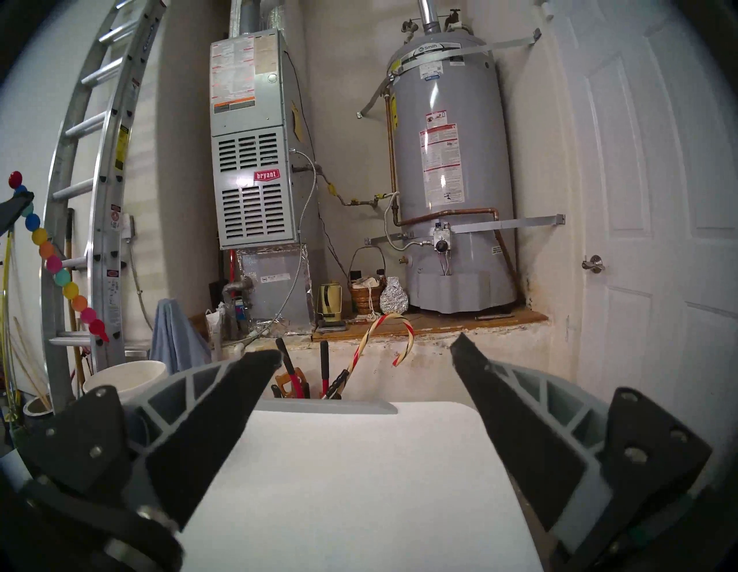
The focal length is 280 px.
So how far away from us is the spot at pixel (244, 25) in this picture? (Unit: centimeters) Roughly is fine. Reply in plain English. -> The distance from the camera to the spot at pixel (244, 25) is 115 centimeters.
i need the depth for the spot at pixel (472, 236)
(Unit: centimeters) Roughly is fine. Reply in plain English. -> The range from the camera to the spot at pixel (472, 236) is 129 centimeters.
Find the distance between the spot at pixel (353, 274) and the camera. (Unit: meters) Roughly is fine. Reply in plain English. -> The depth of the spot at pixel (353, 274) is 1.71 meters.
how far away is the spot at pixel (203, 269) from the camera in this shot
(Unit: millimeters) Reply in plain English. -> The z-distance from the camera to the spot at pixel (203, 269) is 1523 millimeters.
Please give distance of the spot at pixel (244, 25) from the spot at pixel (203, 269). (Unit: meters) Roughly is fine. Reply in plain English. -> The Euclidean distance from the spot at pixel (244, 25) to the spot at pixel (203, 269) measures 1.29 meters.
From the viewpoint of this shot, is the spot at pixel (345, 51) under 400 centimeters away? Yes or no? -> yes
